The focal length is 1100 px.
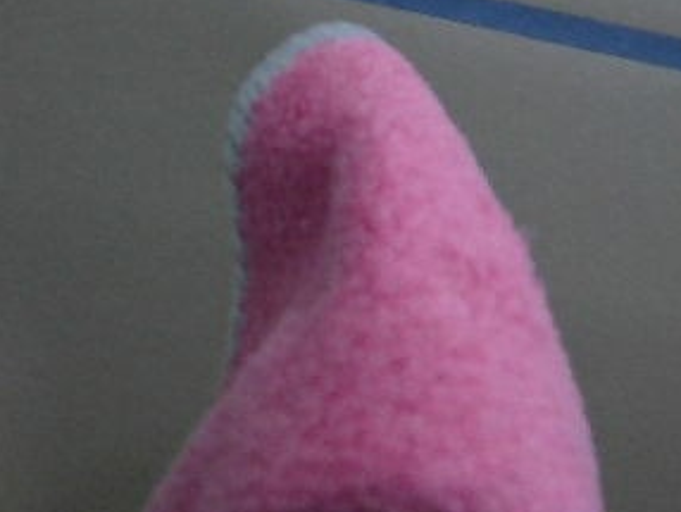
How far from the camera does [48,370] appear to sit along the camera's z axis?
29.8 centimetres

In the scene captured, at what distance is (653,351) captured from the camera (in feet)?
0.995

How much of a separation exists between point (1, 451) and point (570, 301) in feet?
0.515

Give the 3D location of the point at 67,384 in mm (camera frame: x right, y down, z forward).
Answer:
(-72, 34, 298)

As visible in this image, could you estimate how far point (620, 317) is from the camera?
0.304 meters

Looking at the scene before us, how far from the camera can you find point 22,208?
30.4 cm

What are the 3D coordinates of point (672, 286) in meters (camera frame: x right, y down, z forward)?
(0.093, 0.009, 0.306)

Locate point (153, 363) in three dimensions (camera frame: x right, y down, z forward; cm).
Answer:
(-5.0, 2.8, 29.9)

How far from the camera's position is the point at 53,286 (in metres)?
0.301

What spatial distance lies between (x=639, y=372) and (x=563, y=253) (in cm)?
3.9

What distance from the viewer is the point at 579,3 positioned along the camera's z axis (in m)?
0.317

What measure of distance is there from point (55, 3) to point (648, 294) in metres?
0.186

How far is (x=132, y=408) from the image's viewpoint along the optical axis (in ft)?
0.977

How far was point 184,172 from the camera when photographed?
307 mm

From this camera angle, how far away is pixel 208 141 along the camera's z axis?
1.011ft
